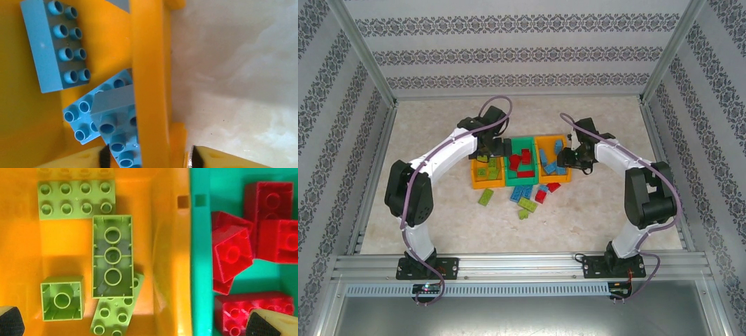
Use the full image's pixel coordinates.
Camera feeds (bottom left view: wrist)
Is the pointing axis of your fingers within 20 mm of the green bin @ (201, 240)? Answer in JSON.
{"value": false}
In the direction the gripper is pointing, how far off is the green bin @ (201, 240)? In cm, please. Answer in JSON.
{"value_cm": 4.7}
